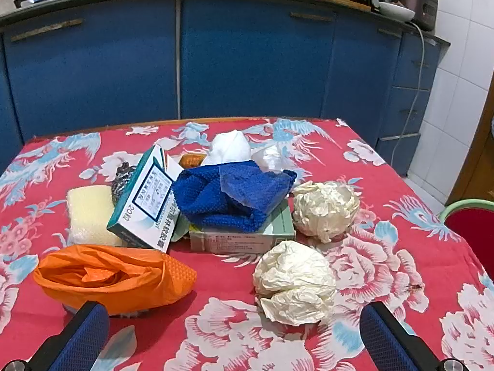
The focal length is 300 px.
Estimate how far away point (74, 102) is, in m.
0.538
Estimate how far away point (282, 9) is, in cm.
62.0
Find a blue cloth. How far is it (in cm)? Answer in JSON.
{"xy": [233, 196], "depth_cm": 21.7}
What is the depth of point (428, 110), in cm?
120.7
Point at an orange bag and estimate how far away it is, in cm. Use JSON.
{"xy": [134, 284], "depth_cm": 14.4}
